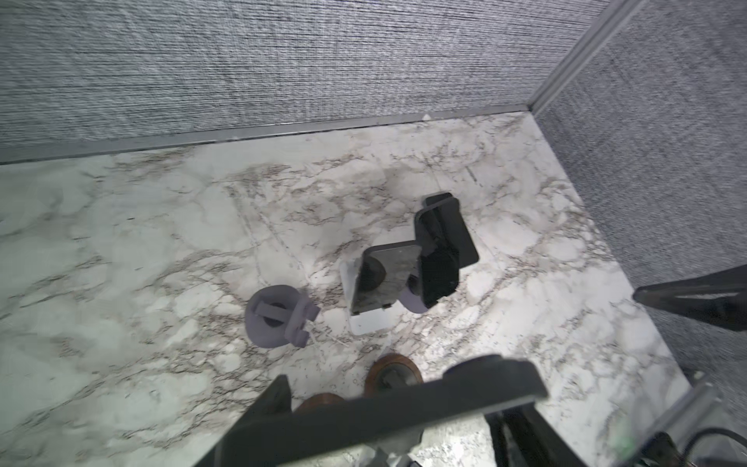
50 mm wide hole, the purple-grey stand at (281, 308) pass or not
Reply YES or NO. NO
